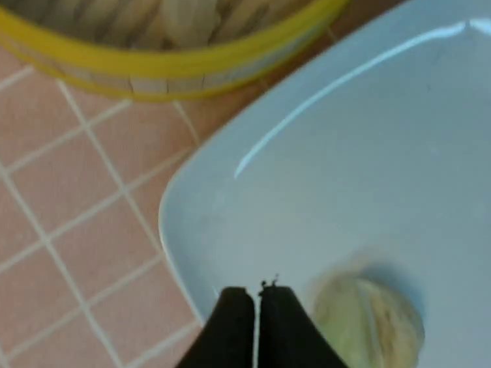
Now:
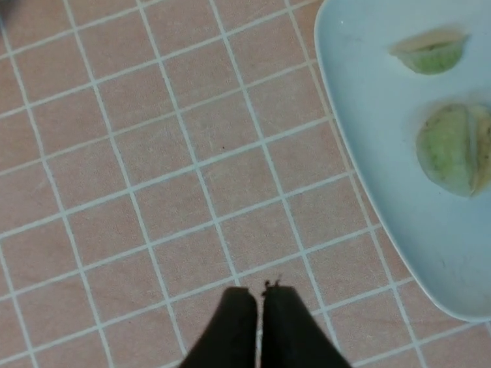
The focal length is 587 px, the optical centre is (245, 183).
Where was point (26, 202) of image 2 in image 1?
out of view
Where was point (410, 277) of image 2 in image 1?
out of view
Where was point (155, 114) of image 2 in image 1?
out of view
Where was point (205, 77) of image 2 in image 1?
[31, 301]
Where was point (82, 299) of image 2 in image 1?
out of view
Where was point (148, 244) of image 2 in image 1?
out of view
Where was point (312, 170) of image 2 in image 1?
out of view
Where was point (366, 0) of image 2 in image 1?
[219, 171]
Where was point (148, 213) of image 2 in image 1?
out of view
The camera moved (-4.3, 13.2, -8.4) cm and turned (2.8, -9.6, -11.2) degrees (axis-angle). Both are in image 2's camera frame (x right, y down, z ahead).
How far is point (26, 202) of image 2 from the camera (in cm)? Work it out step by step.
Match in image 1: out of view, so can't triangulate
Depth ≈ 39.8 cm
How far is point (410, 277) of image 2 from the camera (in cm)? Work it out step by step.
Match in image 1: out of view, so can't triangulate
Depth ≈ 38.5 cm
